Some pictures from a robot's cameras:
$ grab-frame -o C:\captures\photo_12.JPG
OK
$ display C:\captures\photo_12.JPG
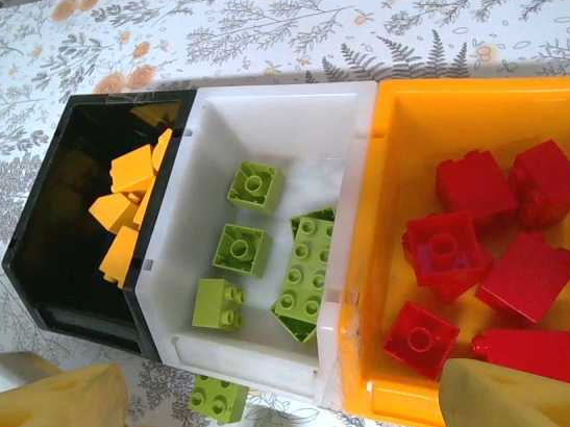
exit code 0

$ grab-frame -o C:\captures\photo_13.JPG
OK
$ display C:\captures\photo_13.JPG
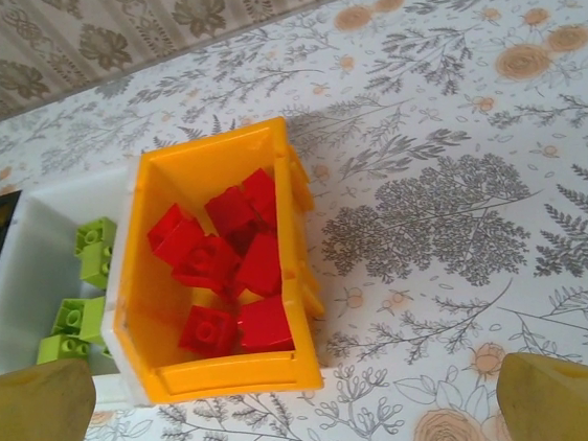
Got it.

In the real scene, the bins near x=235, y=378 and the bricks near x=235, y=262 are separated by 3.2 inches, point to point.
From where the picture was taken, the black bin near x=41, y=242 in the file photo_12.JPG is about 11.7 inches away.
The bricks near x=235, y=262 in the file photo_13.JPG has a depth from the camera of 11.7 inches.
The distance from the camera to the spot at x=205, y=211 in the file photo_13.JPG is 14.3 inches.
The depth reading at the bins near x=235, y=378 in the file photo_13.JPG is 10.1 inches.
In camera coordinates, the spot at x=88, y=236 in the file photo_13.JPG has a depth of 14.7 inches.
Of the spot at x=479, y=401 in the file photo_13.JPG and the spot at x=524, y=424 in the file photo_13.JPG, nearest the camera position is the spot at x=524, y=424 in the file photo_13.JPG.
